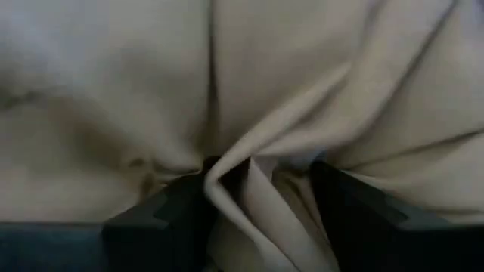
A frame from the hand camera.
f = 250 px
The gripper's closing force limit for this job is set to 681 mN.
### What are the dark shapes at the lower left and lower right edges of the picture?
They look like the fingers or jaws of the gripper.

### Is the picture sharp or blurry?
The picture is blurry, with soft edges throughout.

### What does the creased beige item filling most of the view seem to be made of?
Woven fabric

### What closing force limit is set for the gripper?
681 mN

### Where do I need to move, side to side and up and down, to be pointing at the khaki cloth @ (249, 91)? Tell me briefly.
Translate 7 mm to the left and 38 mm up.

